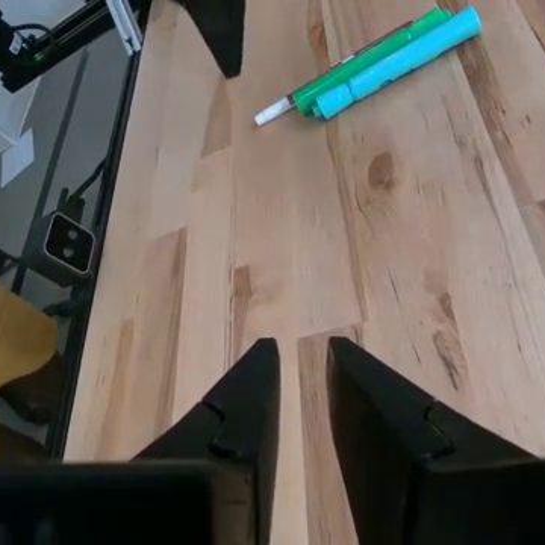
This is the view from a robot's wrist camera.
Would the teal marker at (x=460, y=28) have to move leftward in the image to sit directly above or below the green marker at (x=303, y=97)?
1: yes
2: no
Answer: 1
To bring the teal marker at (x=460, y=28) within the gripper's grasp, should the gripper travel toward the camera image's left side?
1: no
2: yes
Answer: 1
